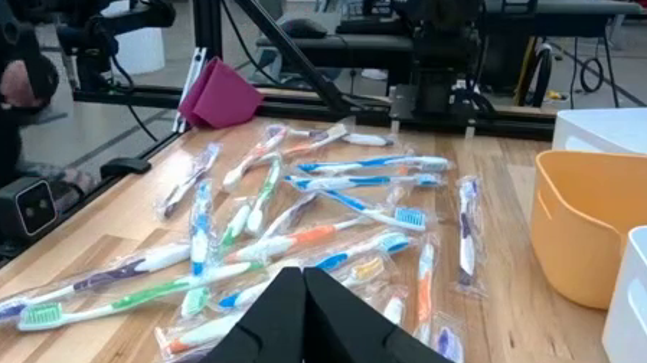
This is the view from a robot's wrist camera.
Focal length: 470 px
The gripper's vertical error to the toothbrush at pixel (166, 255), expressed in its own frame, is 0.127 m down.
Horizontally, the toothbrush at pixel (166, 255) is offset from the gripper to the left.
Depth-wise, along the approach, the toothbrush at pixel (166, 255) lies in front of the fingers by 0.270 m.
